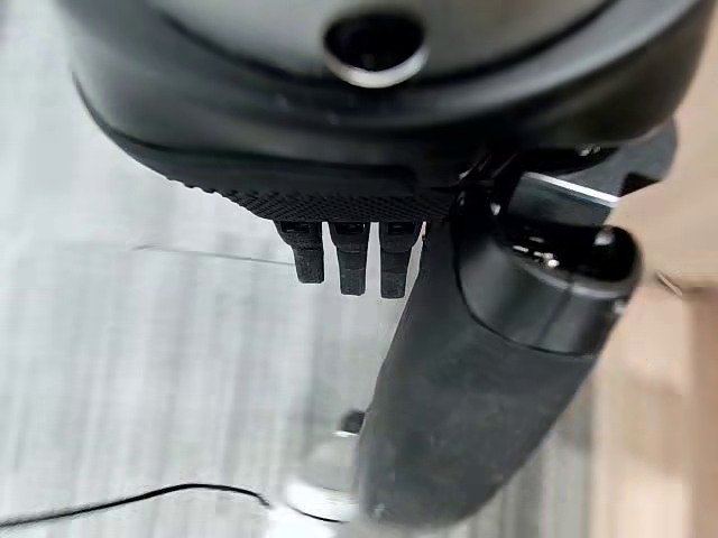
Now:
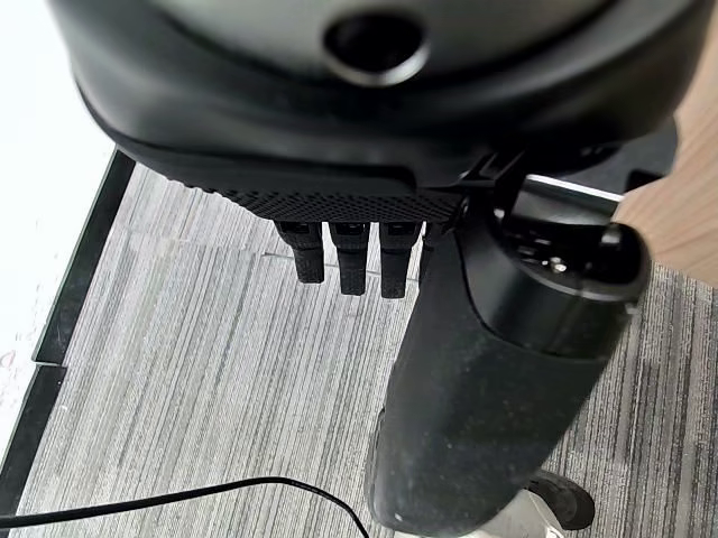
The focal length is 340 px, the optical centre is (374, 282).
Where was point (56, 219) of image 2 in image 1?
out of view
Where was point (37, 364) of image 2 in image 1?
out of view
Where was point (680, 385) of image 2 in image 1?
hidden
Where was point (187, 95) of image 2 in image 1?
on the gripper
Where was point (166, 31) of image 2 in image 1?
on the gripper
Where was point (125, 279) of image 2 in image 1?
out of view
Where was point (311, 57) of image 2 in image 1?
on the gripper
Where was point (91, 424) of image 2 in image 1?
out of view
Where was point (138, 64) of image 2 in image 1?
on the gripper
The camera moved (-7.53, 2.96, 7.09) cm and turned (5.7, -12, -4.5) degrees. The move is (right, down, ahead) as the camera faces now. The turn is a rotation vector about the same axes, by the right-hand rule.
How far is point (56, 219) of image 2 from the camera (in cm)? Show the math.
In image 1: out of view, so can't triangulate
Estimated depth ≈ 59.5 cm
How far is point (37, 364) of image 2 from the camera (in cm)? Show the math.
In image 1: out of view, so can't triangulate
Estimated depth ≈ 59.8 cm
